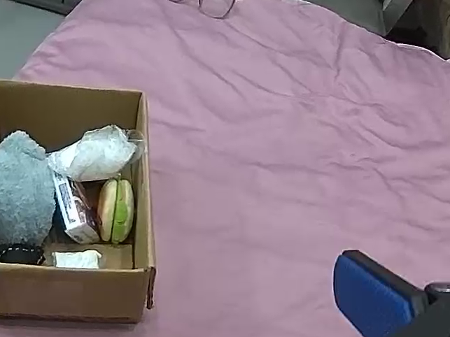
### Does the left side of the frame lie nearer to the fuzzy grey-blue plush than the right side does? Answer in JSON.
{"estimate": "yes"}

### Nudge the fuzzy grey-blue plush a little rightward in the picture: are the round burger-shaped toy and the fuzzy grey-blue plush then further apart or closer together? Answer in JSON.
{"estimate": "closer together"}

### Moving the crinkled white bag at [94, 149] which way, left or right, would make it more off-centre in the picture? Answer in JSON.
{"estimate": "left"}

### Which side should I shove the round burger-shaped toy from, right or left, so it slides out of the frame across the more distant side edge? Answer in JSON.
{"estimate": "left"}

